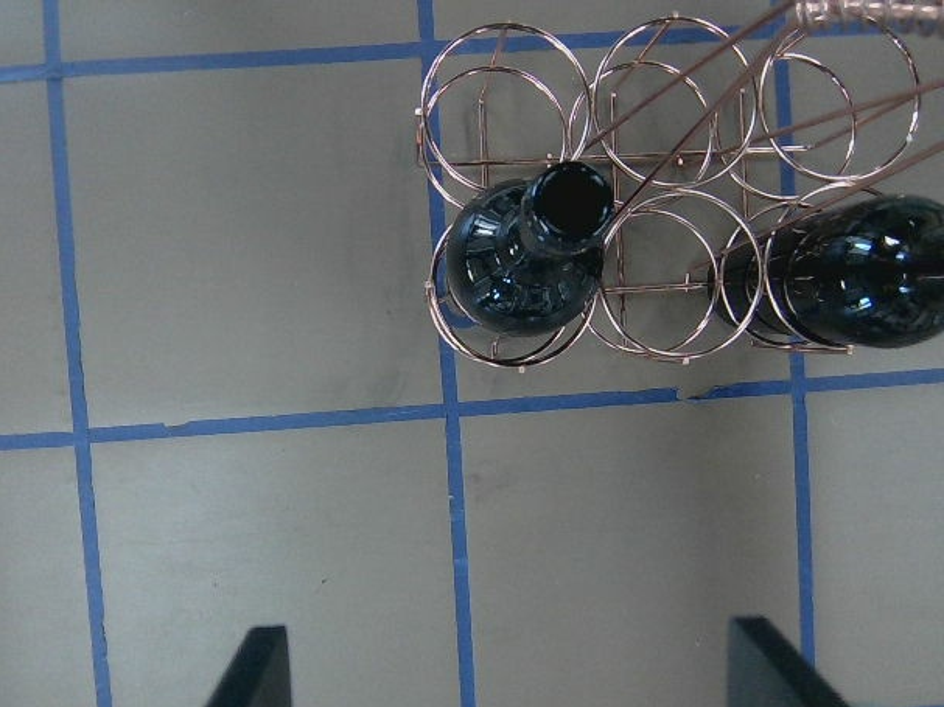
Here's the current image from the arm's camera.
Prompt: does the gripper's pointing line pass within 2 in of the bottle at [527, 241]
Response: No

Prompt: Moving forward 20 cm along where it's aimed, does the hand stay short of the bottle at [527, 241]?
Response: No

